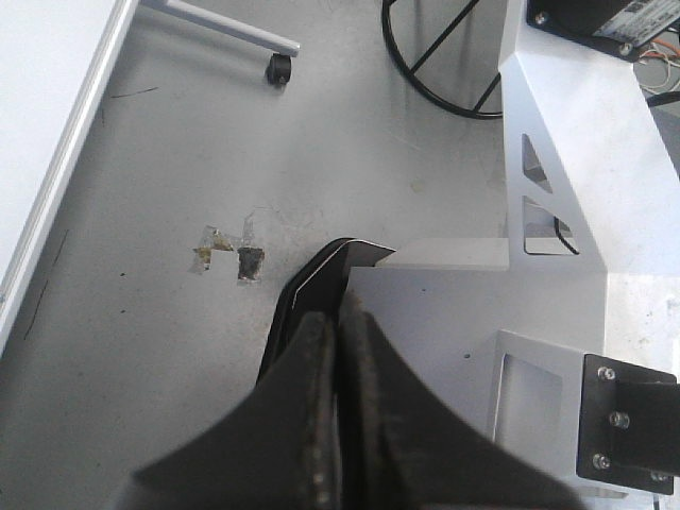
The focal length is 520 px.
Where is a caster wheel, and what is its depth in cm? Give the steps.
Position in the image: (279, 66)
Edge pixels: (278, 54), (278, 84)
Apparent size = 84 - 54 = 30 px
Physical size ≈ 6.1 cm
Distance = focal length × physical size / apparent size = 520 × 6.1 / 30 = 105.7 cm
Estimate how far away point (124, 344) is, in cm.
93.8
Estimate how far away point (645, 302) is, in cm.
44.2
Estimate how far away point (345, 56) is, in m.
1.198
